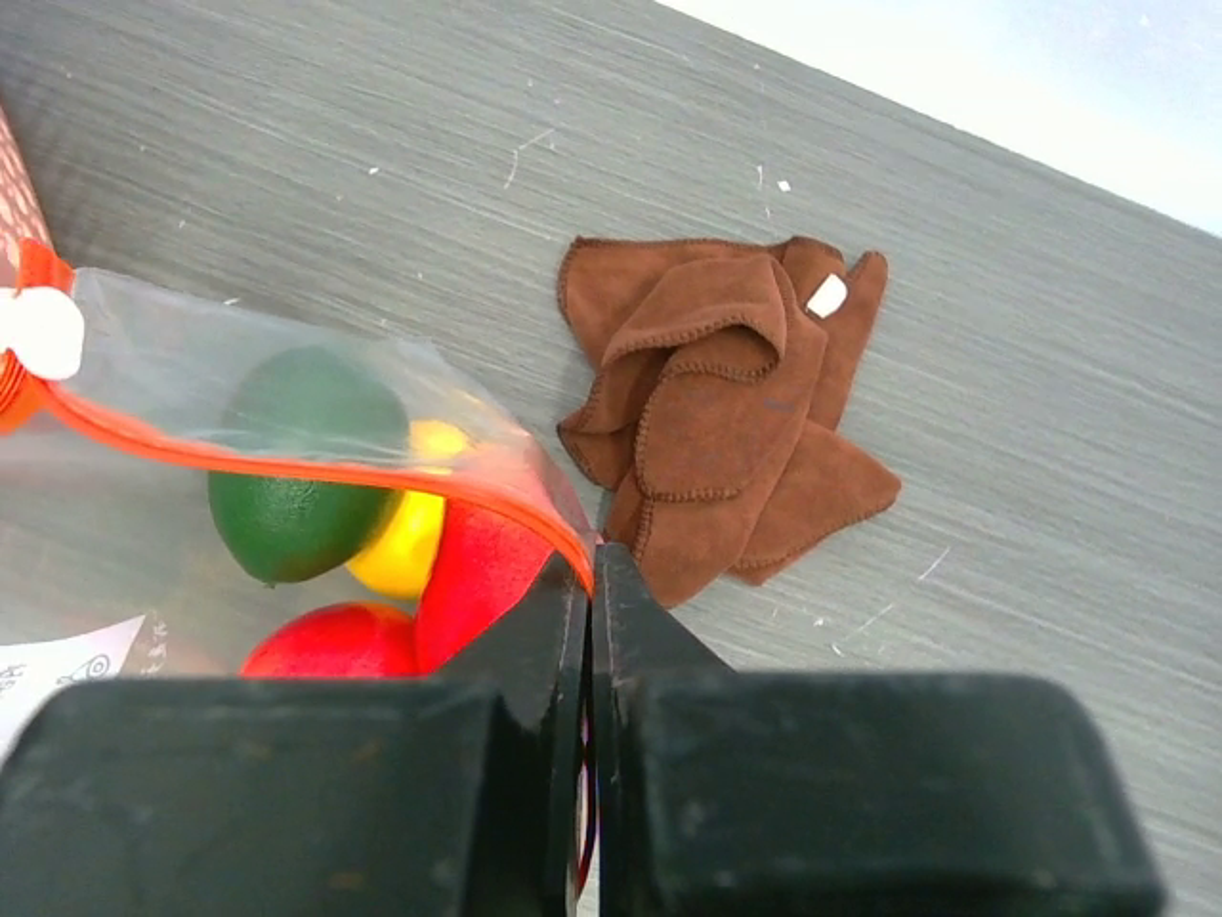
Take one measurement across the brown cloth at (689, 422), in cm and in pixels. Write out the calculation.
True size: about 15.9 cm
Edge pixels: (562, 423), (839, 421)
Apparent size = sqrt((839 - 562)^2 + (423 - 421)^2) = 277 px
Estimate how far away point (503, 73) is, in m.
0.486
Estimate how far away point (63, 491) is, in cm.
37.7
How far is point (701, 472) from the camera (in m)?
0.384
